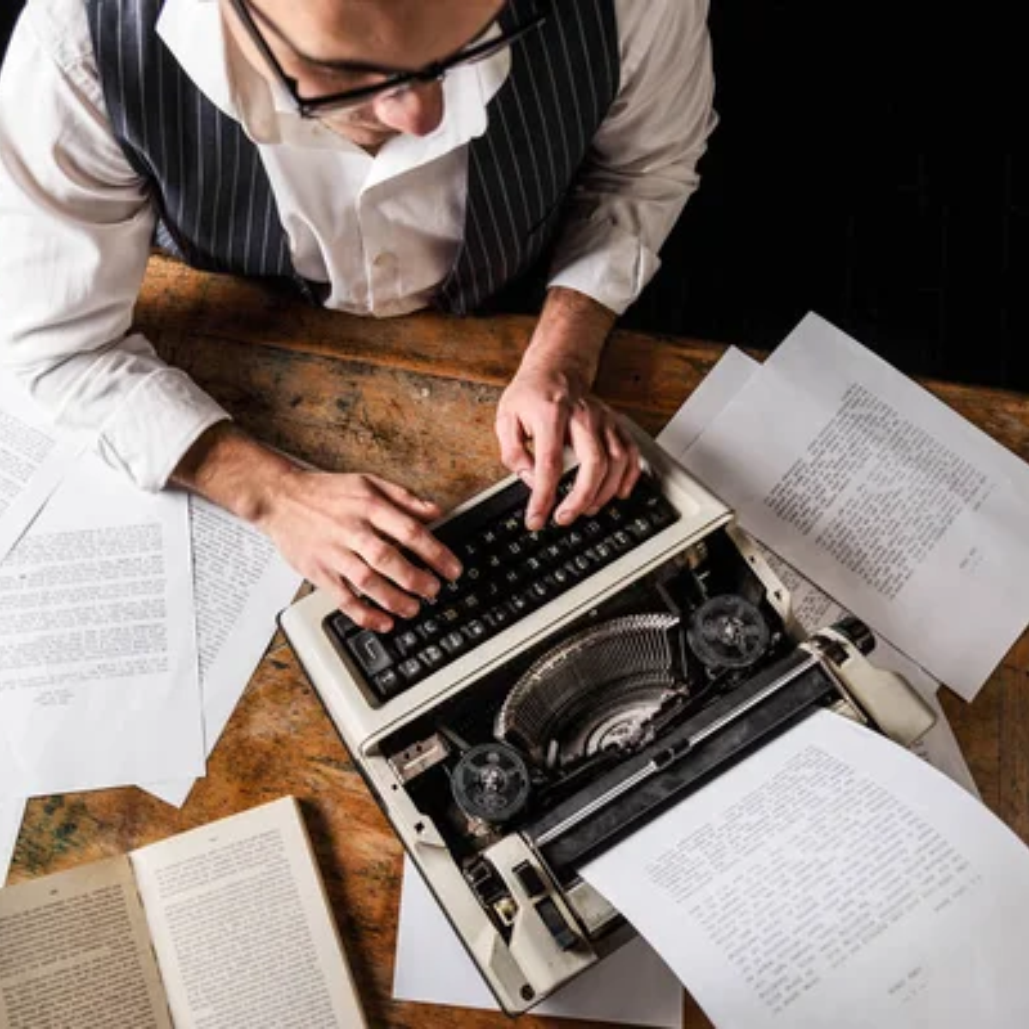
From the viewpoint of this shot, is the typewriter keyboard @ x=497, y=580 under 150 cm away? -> yes
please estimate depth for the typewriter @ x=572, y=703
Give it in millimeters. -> 1128 mm, roughly.
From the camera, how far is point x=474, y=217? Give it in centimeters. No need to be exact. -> Approximately 119 cm.
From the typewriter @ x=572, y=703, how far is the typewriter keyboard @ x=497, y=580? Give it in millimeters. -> Roughly 106 mm in a straight line.
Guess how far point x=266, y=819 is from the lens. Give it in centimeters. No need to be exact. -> Approximately 115 cm.
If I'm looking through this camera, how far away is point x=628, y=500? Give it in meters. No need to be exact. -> 1.12 m or so.
